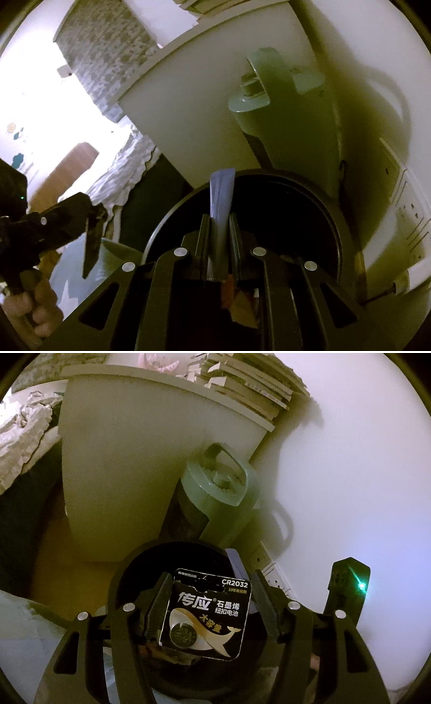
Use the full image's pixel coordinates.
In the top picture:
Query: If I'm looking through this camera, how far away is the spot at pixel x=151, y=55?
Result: ~125.6 cm.
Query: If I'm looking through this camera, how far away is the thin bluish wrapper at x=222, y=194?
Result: ~13.2 cm.
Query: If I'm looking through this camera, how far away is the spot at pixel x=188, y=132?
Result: ~49.2 cm.
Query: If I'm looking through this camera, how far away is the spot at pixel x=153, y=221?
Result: ~77.1 cm.
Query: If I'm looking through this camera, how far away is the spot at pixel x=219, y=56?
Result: ~31.7 cm.
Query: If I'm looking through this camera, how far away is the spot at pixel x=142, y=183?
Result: ~78.9 cm.
